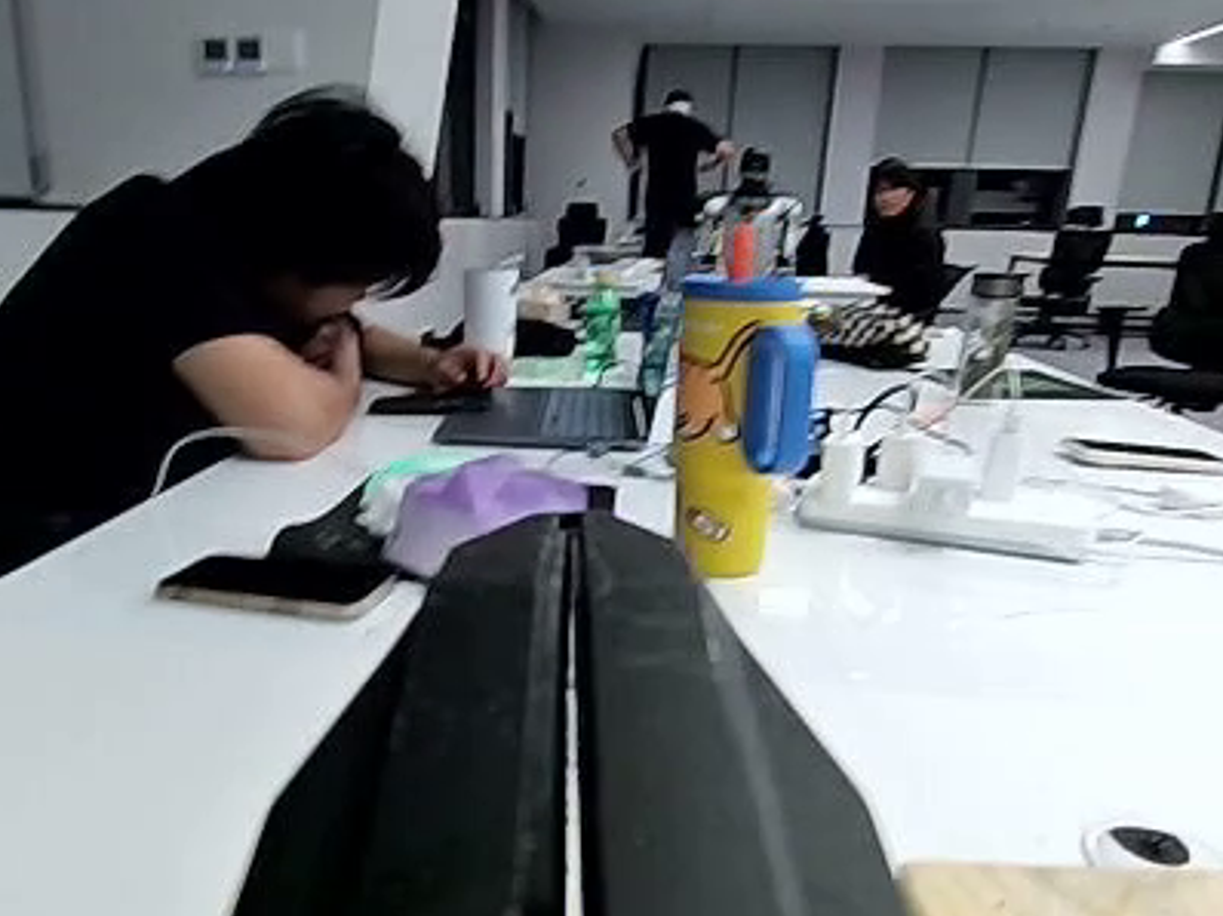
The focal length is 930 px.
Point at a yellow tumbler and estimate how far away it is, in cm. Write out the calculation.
Pixel: (745, 336)
Edge pixels: (733, 575), (753, 280)
Span in pixels = √((753 − 733)² + (575 − 280)²) = 296 px
Actual span ≈ 20.8 cm
Depth = focal length × actual span / span in pixels = 930 × 20.8 / 296 = 65.4 cm
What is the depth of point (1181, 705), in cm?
50.3
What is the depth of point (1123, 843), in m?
0.381
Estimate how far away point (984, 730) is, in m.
0.474
